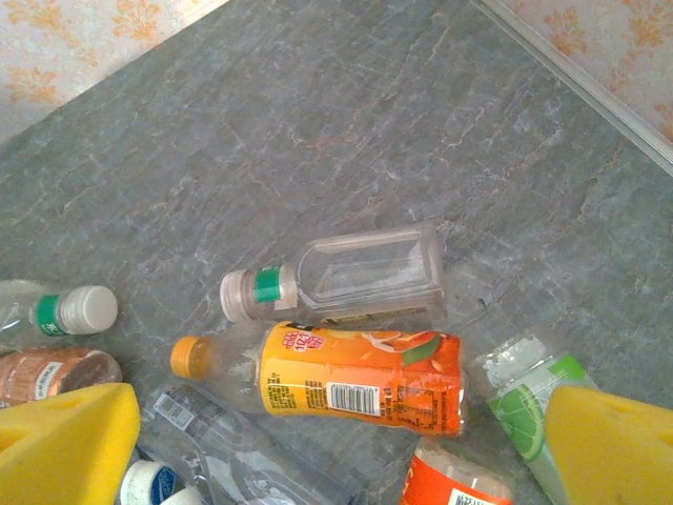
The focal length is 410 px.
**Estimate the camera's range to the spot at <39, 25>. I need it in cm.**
43.2 cm.

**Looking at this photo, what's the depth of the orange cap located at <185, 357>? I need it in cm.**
29.3 cm.

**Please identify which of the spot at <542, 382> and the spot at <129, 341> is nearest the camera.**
The spot at <542, 382>.

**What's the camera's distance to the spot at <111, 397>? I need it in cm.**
8.3 cm.

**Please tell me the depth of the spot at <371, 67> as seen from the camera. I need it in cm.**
40.8 cm.

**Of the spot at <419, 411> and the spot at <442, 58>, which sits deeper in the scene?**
The spot at <442, 58>.

